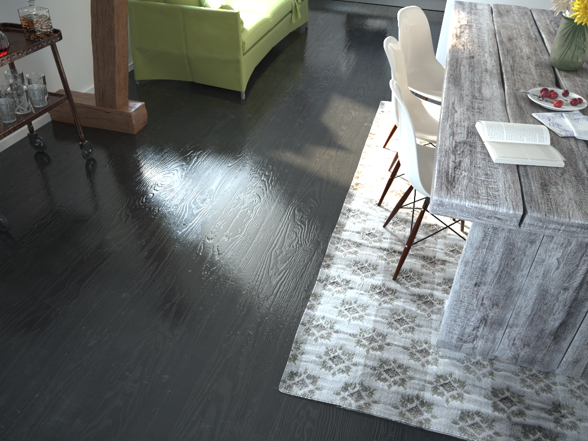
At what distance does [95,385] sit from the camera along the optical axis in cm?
174

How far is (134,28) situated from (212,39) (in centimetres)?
61

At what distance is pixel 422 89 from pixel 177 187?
1.51 m

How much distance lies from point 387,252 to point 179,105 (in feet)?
6.68

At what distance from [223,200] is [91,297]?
34.2 inches

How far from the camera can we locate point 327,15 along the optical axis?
19.2 feet

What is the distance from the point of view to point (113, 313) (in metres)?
2.00

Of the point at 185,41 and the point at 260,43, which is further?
the point at 260,43

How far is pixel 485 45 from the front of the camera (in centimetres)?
244

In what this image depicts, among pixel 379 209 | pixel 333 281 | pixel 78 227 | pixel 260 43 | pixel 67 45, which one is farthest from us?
pixel 260 43

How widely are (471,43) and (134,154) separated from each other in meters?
1.96

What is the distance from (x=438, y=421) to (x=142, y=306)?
1186 mm

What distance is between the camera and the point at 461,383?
5.87ft

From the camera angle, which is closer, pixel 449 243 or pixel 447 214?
pixel 447 214

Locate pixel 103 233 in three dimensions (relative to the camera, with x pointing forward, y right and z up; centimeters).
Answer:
(241, -90, -6)

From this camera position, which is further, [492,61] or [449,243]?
[449,243]

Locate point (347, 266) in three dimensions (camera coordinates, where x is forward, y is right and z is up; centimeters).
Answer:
(228, 24, -20)

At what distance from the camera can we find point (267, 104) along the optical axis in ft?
12.2

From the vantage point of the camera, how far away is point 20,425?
5.28 feet

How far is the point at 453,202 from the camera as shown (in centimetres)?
133

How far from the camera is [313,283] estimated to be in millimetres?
2191

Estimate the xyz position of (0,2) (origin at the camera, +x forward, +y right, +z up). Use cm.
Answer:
(282, -162, 121)

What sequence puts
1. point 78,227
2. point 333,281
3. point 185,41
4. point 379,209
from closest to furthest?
point 333,281 < point 78,227 < point 379,209 < point 185,41
